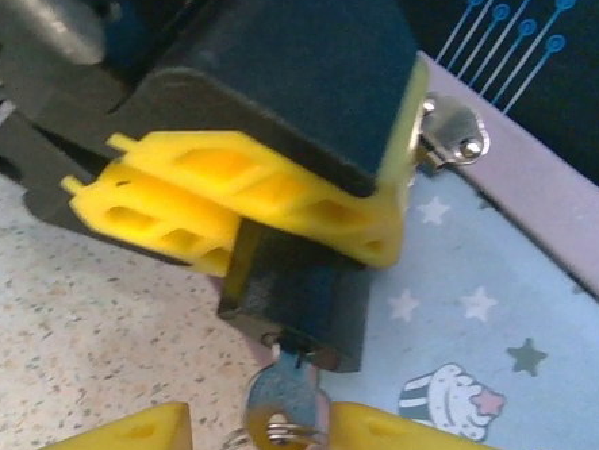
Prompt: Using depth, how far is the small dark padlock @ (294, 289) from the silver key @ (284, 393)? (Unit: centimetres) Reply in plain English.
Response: approx 2 cm

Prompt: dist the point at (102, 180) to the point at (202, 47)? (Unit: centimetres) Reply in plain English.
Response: Roughly 4 cm.

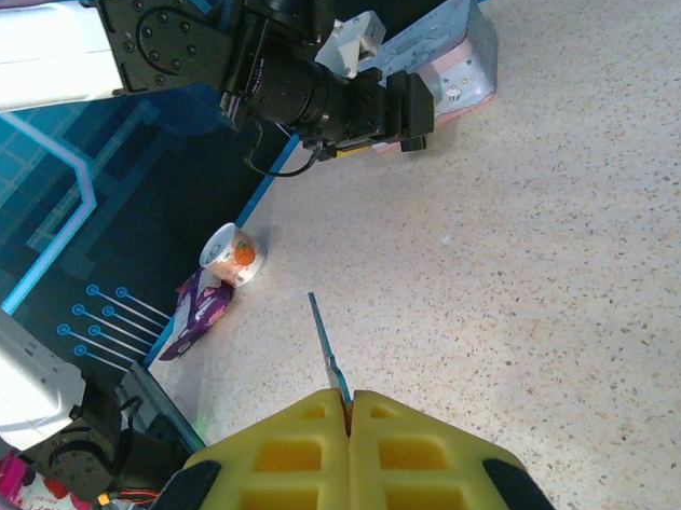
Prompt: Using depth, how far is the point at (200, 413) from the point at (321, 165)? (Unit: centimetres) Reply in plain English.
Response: approx 40 cm

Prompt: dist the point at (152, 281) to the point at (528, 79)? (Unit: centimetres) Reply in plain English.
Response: Roughly 65 cm.

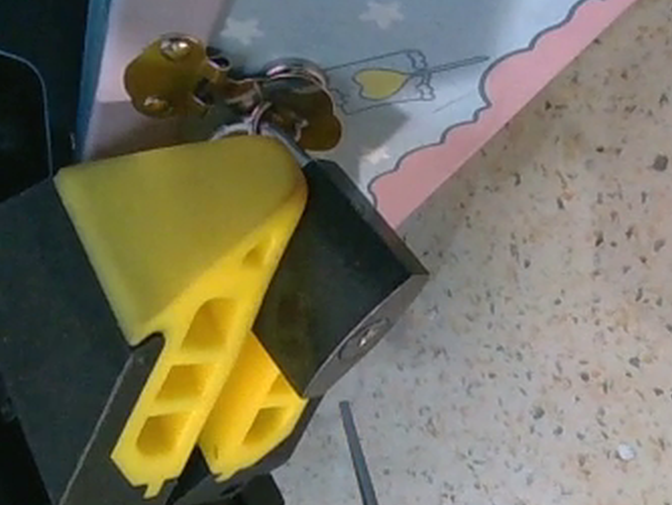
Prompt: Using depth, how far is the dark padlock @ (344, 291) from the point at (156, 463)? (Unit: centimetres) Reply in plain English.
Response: approx 5 cm

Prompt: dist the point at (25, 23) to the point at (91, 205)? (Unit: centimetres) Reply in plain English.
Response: Roughly 67 cm.

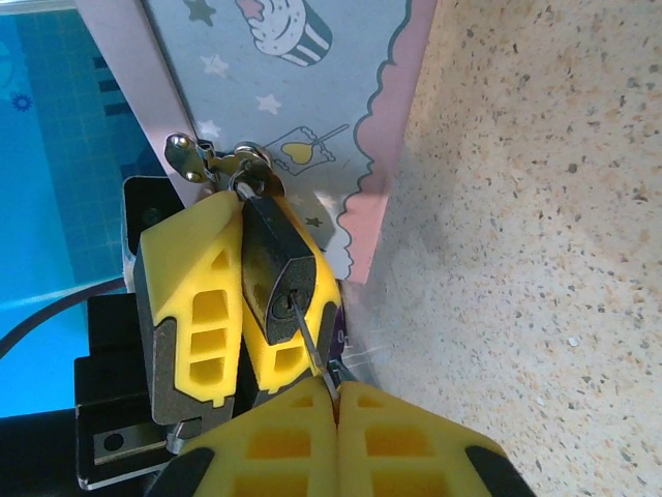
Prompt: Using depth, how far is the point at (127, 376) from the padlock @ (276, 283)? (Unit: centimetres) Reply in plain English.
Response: approx 9 cm

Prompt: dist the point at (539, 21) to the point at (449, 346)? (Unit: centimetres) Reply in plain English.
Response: Roughly 18 cm.

